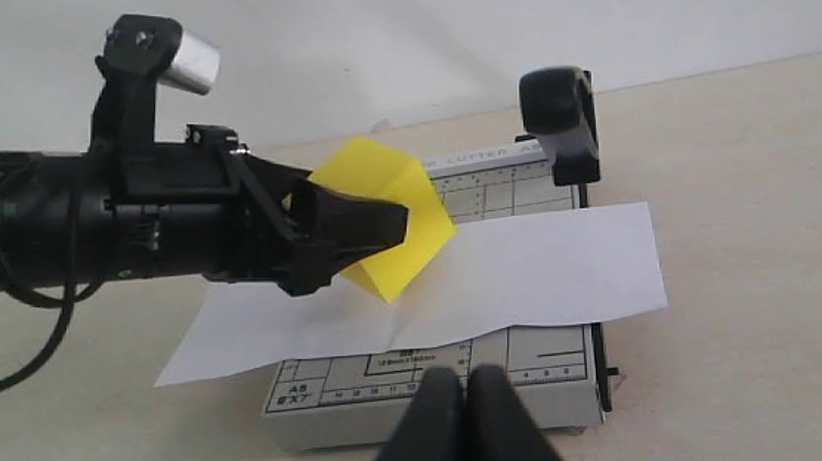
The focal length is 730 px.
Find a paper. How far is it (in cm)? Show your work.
Position in the image: (568, 268)
Endpoints: (194, 323), (656, 253)
Size in the image = √((656 - 194)² + (323 - 253)²) = 467 px
True size ≈ 29.2 cm
Distance from the camera = focal length × true size / size in the image = 730 × 29.2 / 467 = 45.6 cm
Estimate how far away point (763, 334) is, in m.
0.397
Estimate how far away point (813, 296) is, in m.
0.410
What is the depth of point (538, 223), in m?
0.459
